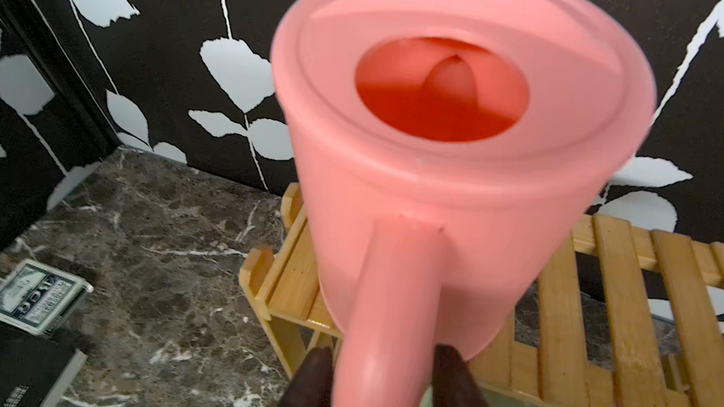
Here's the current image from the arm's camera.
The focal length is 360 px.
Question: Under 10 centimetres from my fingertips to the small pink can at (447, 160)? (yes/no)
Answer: Yes

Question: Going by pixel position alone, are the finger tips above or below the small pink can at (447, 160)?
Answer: Below

